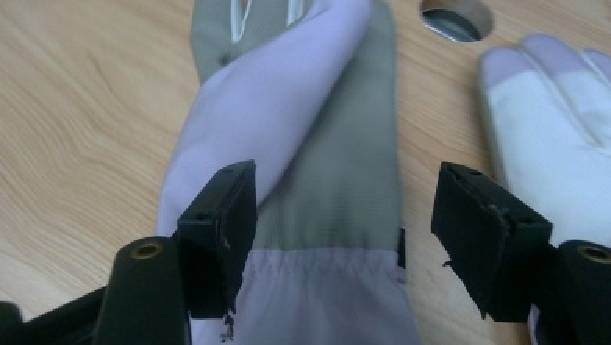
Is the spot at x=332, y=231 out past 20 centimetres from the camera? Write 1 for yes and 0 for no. 0
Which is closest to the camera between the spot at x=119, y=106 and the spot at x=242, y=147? spot at x=242, y=147
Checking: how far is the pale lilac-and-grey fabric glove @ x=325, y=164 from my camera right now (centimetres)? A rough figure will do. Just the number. 15
